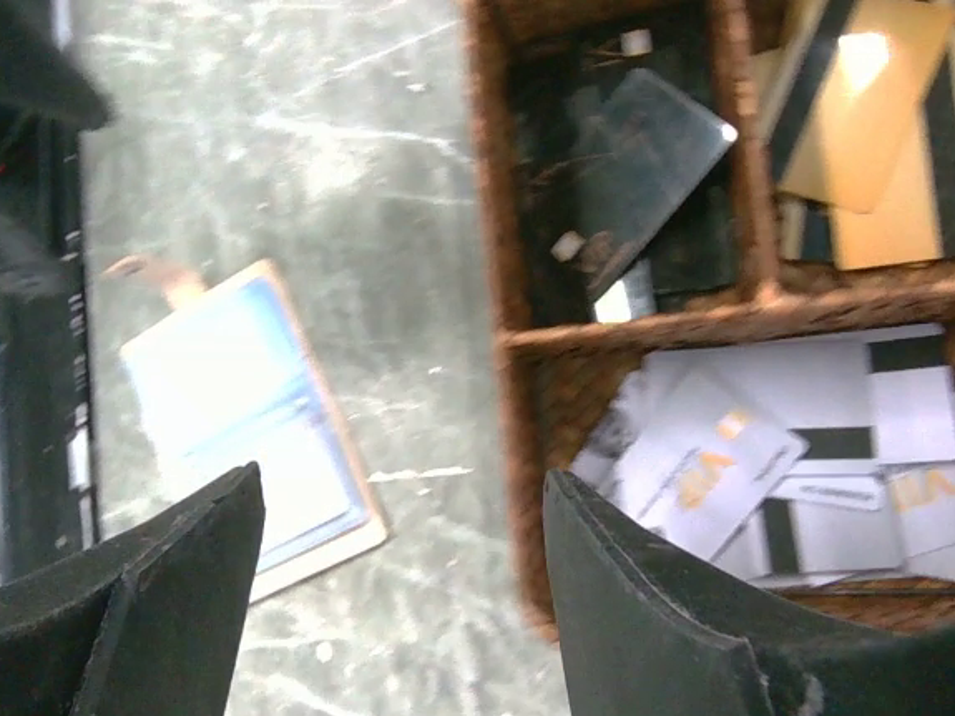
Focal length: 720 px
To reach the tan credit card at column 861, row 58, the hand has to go right.
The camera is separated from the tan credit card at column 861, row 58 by 291 millimetres.
